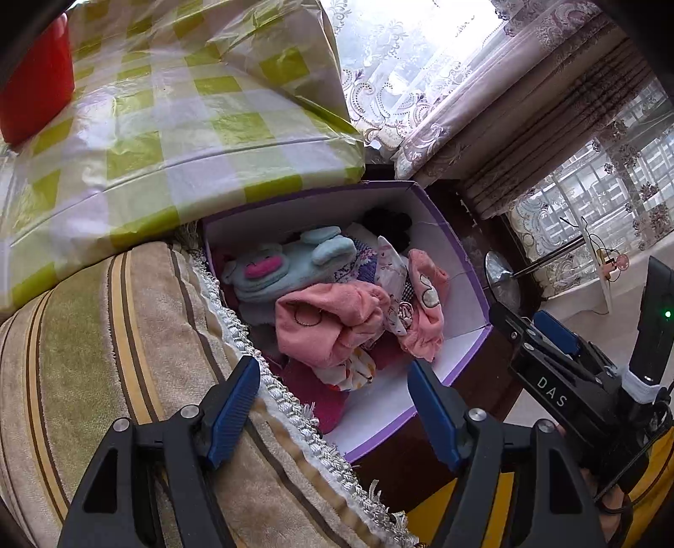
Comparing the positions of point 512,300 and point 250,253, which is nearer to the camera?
point 250,253

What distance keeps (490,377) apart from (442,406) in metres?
1.333

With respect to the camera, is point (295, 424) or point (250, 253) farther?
point (250, 253)

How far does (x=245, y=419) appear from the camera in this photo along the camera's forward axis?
3.59 inches

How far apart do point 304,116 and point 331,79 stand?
0.068m

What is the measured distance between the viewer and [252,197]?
19.8 centimetres

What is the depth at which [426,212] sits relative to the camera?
1.155ft

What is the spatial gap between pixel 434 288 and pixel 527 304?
5.820 feet

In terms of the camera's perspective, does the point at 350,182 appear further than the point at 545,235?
No

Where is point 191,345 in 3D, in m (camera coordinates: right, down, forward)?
(-0.070, 0.027, 0.113)

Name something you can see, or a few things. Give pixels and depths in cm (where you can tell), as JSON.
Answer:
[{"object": "striped fringed cushion", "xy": [105, 337]}, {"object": "pink garment", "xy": [324, 321], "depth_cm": 22.6}, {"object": "purple-edged white box", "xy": [458, 345]}, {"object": "pale blue plush", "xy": [291, 266], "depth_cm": 23.5}, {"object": "red flask", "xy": [38, 84]}, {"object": "yellow-green checked cloth", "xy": [169, 127], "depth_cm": 17.6}]

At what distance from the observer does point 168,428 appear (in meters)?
0.060

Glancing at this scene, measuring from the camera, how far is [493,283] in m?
1.292

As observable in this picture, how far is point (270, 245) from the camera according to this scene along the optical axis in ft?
0.833

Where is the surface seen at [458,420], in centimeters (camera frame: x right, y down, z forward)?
(4.1, 4.2, 6.9)

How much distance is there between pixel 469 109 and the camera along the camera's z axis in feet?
2.324

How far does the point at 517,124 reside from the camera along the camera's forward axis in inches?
33.30

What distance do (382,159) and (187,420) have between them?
1230 mm
